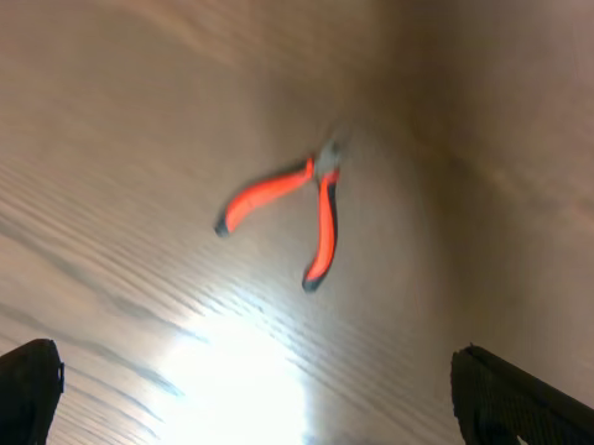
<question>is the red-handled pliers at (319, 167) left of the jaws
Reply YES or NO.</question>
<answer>NO</answer>
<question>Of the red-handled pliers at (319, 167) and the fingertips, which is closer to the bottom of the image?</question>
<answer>The fingertips are closer to the bottom edge than the red-handled pliers at (319, 167).</answer>
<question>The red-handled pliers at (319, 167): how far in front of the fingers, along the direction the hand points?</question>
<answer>Still 20.0 centimetres.</answer>
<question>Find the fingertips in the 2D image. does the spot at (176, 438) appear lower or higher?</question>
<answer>The spot at (176, 438) is lower in the 2D image.</answer>
